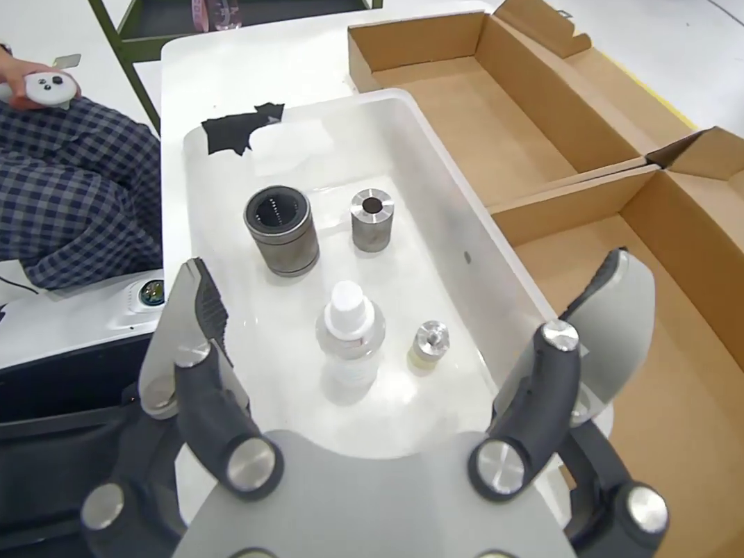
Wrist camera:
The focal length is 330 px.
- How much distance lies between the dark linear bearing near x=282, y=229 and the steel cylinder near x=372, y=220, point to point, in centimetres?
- The distance is about 7.3 cm.
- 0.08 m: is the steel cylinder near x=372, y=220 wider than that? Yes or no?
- No
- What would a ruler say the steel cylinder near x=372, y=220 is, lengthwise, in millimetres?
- Maybe 61 mm.
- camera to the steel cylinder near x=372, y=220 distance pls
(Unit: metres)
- It's roughly 0.282 m from the lens.
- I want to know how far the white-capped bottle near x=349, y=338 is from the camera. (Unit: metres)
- The depth is 0.185 m.
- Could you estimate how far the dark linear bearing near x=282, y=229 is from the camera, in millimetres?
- Depth: 250 mm.
